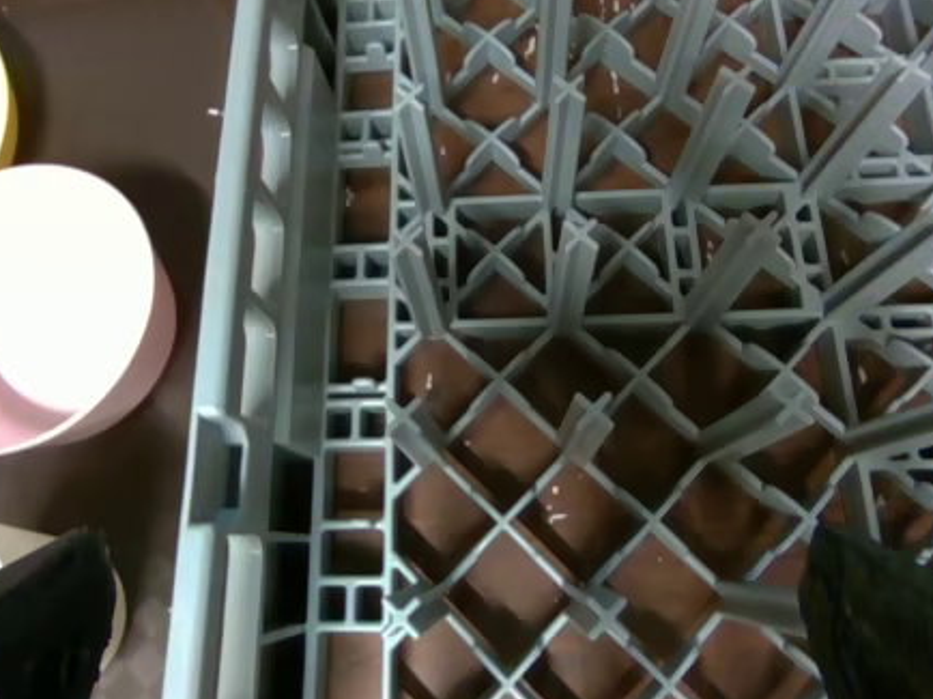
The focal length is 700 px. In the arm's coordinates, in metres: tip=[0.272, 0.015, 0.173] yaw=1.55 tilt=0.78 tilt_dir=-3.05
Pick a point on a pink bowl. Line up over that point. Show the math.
Pink bowl: pixel (22, 306)
Going straight down, the gripper lands at: (494, 583)
Error right in the image ≈ -0.209 m
Error up in the image ≈ 0.115 m
Image right, in the arm's axes = (cos(yaw), sin(yaw)) = (cos(1.55), sin(1.55)) = (0.021, 1.000)
Image up, in the arm's axes = (-sin(yaw), cos(yaw)) = (-1.000, 0.021)
Move = error right * image right + error up * image up = -0.209 * (0.021, 1.000) + 0.115 * (-1.000, 0.021) = (-0.119, -0.207) m
New position = tip + move = (0.272, 0.015) + (-0.119, -0.207) = (0.153, -0.192) m
Length of the move = sqrt((-0.119)^2 + (-0.207)^2) = 0.239 m
Lined up to begin with (within 0.02 m)? 0.239 >= 0.02, so no
